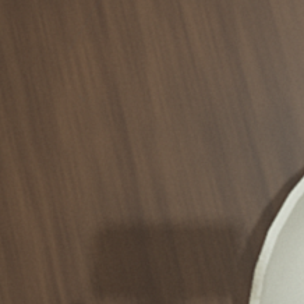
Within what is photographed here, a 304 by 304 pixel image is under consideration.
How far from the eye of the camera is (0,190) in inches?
10.68

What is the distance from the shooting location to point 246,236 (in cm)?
23.4

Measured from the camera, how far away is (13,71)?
10.74 inches

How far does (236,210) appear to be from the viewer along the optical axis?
0.774 feet

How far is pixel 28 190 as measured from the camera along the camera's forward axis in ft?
0.876

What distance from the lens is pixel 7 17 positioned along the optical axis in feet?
0.903
